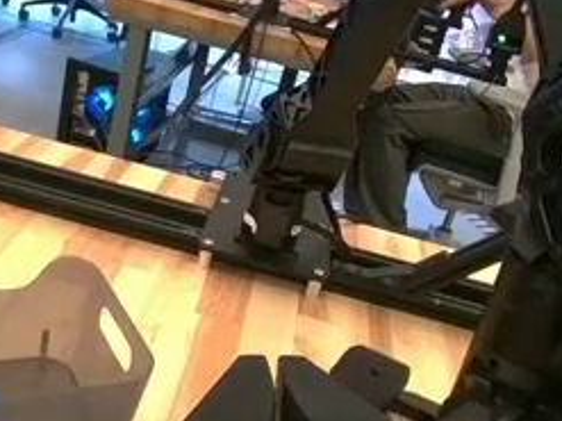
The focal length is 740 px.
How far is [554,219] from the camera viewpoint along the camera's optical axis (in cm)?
32.4

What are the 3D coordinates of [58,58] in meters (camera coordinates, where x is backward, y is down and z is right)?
(-4.229, -0.882, -1.298)

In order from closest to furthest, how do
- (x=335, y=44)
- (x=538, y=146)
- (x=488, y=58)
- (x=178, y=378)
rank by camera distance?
(x=538, y=146) < (x=178, y=378) < (x=335, y=44) < (x=488, y=58)

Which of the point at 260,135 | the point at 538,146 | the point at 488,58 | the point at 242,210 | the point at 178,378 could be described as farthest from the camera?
the point at 488,58

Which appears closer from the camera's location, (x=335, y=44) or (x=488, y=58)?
(x=335, y=44)

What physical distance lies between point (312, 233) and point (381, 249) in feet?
0.370

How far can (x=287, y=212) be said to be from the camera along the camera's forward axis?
0.704 m

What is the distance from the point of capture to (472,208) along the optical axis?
2.514 metres

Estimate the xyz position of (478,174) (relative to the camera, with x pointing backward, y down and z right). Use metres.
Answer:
(-2.470, -0.113, 0.632)

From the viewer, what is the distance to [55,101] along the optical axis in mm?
3588

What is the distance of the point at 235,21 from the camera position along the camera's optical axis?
196.6cm

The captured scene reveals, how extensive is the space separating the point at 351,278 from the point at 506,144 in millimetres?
1796

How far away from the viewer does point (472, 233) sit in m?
2.606

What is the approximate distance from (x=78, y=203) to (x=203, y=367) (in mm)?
252

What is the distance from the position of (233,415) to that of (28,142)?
2.686 ft

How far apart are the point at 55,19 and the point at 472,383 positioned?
483.1 centimetres

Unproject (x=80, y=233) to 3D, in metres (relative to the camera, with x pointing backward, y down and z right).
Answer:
(-0.696, 0.022, -0.194)

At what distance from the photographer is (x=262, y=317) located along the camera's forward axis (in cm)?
64.6

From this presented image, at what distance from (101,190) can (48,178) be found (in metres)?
0.056

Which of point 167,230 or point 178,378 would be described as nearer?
point 178,378

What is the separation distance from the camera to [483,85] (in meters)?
2.290

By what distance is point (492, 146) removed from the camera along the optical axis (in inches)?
94.13

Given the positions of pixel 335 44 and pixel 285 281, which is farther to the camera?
pixel 285 281
